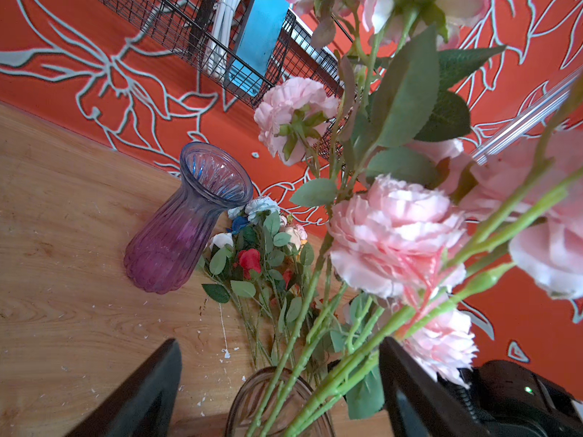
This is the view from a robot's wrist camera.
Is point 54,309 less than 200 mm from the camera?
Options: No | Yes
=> No
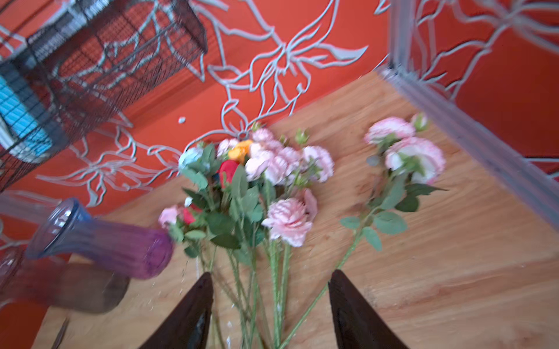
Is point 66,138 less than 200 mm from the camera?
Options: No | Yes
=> No
